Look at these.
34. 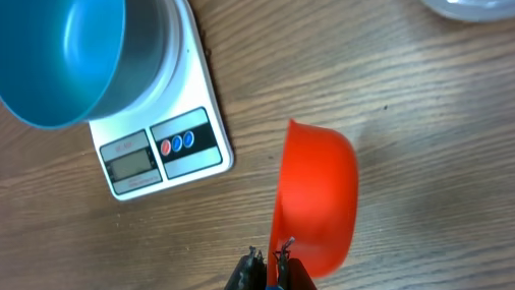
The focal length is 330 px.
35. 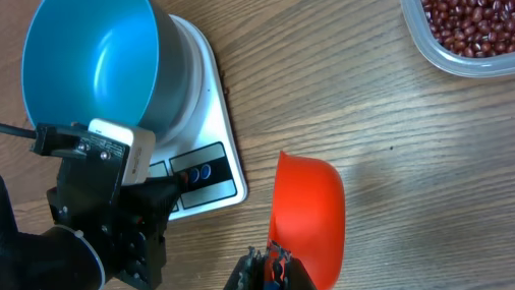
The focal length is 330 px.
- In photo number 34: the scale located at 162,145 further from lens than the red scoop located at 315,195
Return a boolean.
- True
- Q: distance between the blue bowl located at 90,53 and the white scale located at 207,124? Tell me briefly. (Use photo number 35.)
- ~150 millimeters
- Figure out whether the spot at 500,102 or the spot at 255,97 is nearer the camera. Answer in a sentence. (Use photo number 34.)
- That's the spot at 500,102.
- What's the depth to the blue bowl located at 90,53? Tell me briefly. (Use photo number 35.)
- Depth: 361 millimeters.
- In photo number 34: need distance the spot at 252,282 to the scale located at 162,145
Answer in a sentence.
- It comes to 273 millimeters.
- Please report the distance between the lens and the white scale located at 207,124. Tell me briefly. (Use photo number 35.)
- About 332 millimeters from the camera.
